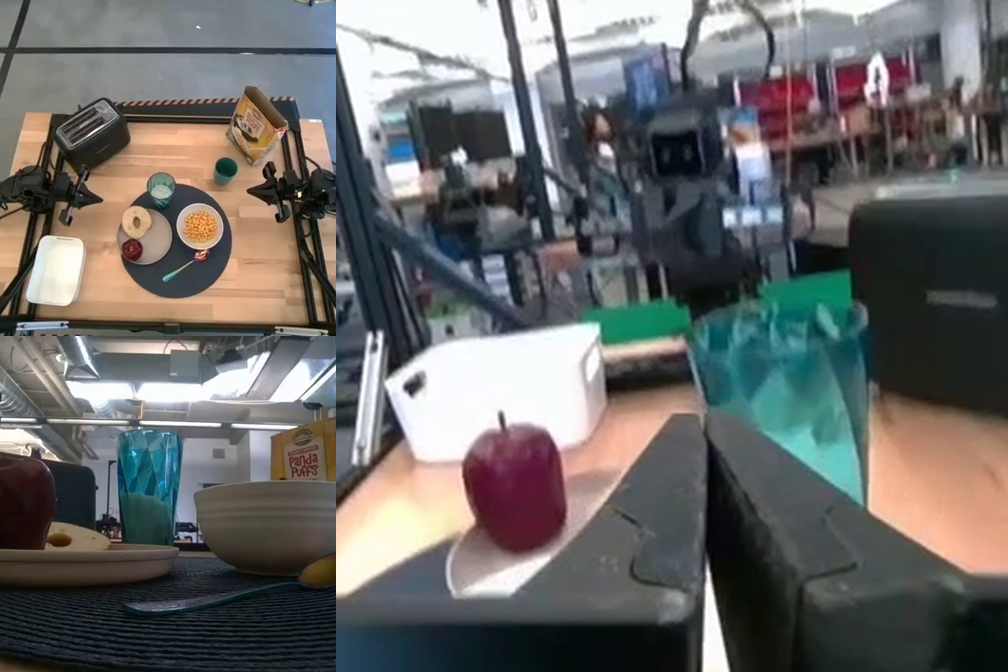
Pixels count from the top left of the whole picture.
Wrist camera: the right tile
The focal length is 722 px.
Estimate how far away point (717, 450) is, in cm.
9.0
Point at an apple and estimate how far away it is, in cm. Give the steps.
Pixel: (511, 484)
Edge pixels: (466, 488), (562, 476)
Size in pixels = √((562 - 466)² + (488 - 476)²) = 97 px
Physical size ≈ 6.5 cm
Distance = focal length × physical size / size in pixels = 722 × 6.5 / 97 = 48.4 cm
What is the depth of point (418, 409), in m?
0.68
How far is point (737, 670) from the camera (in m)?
0.09
